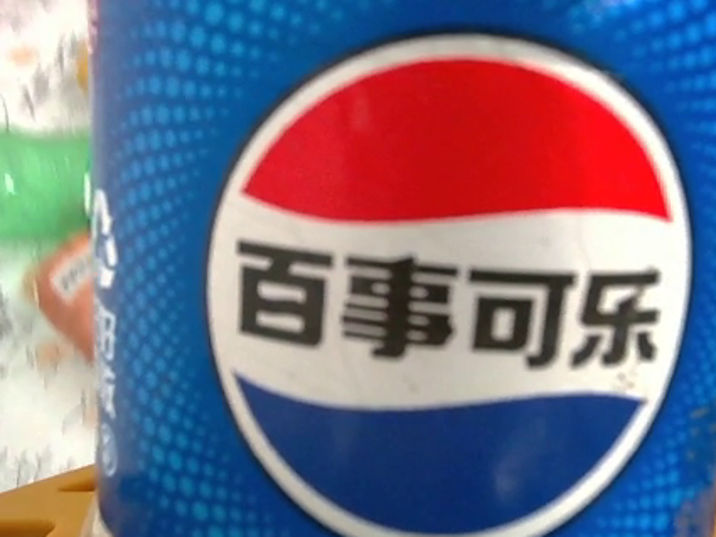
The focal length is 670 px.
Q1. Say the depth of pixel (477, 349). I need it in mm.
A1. ~51 millimeters.

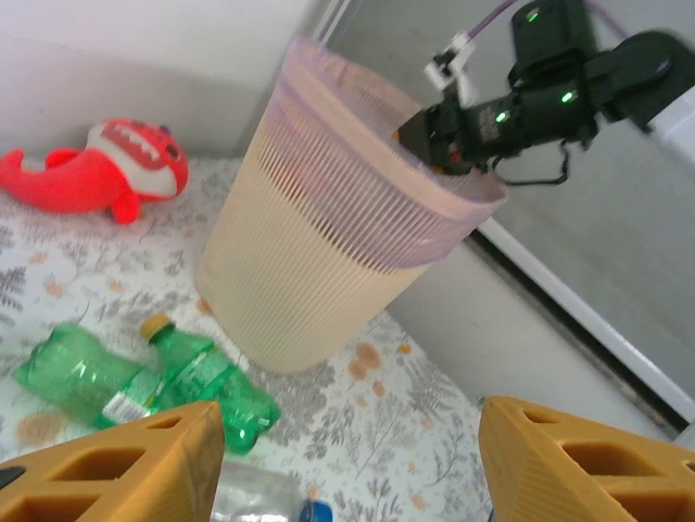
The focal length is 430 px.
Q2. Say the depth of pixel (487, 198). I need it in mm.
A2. ~460 millimeters.

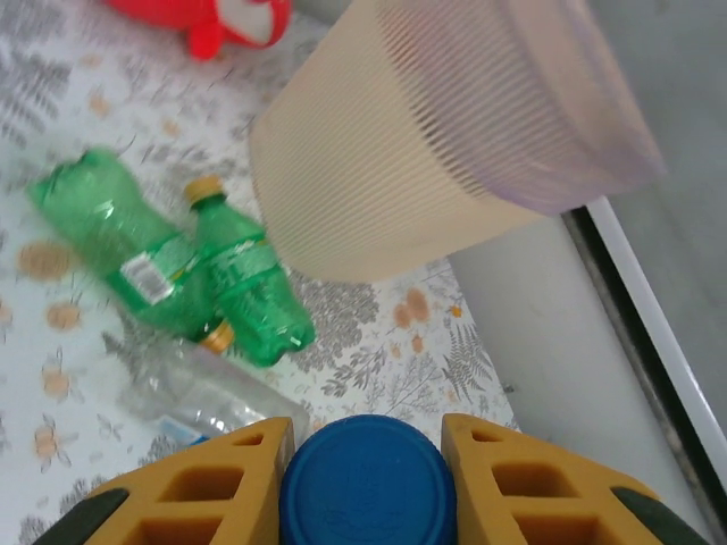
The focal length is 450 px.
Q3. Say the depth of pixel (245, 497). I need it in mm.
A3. ~64 millimeters.

